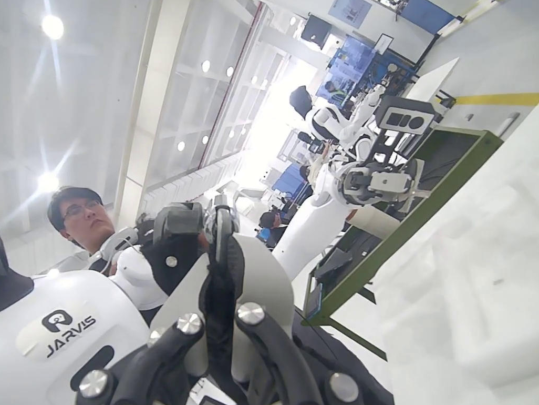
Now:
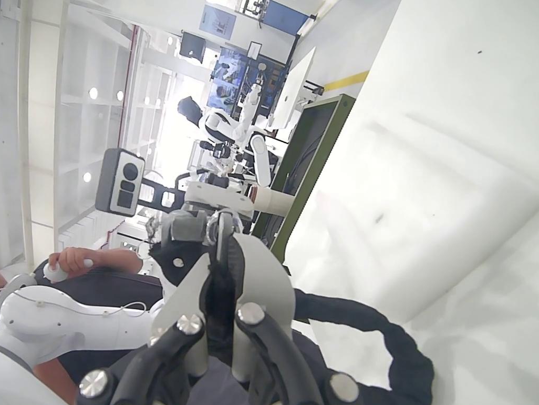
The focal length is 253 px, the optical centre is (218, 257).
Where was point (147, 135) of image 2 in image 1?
[245, 115]
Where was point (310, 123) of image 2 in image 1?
[437, 146]
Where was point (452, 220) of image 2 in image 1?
out of view
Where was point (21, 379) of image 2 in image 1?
[137, 320]
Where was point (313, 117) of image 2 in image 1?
[443, 140]
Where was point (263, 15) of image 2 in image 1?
[402, 7]
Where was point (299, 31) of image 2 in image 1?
[440, 30]
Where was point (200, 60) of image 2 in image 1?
[320, 46]
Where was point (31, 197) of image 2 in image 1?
[131, 155]
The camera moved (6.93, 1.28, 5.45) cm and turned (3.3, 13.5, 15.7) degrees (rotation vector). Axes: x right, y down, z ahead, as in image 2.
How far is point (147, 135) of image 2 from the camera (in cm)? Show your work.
Same point in image 1: (245, 115)
Lens distortion: small
Corrected for the turn = (245, 115) rotated by (-3.3, -13.5, -15.7) degrees = (149, 137)
Parallax in x = 149 - 147 = 2 px, too small to triangulate
Estimated depth ≈ 665.3 cm
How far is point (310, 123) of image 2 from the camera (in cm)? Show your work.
Same point in image 1: (437, 146)
Lens distortion: too large to triangulate
Estimated depth ≈ 90.1 cm
